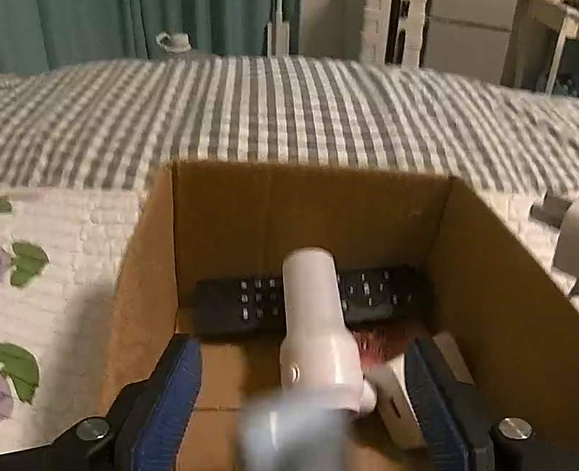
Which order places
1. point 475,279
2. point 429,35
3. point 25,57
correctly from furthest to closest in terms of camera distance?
point 429,35 → point 25,57 → point 475,279

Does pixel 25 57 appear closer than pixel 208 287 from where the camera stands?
No

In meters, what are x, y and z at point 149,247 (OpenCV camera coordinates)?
(-0.066, 0.006, 0.201)

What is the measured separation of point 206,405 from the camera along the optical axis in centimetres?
23.4

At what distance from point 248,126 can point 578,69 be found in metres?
2.310

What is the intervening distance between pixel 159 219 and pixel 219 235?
2.19 inches

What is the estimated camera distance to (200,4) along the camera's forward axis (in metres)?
1.959

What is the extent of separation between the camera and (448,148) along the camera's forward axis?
42.4 cm

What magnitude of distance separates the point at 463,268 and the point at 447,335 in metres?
0.042

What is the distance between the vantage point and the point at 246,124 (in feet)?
1.395

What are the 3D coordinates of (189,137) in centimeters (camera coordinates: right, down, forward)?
(-9.7, -9.4, 40.9)

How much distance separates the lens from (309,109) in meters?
0.449

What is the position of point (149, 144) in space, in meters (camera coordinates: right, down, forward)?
(-0.132, -0.086, 0.397)

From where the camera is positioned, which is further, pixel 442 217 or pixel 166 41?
pixel 166 41

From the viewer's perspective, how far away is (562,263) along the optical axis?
0.365 feet

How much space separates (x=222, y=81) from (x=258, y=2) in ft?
5.837

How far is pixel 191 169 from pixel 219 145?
160mm

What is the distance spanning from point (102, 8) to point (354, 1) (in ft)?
3.793

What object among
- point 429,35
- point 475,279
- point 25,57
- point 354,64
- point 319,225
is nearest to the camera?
point 475,279

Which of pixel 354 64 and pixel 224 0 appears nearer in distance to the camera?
pixel 354 64

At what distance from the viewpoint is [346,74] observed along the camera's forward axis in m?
0.529

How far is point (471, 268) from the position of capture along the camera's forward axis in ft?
0.813

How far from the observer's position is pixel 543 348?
7.08 inches
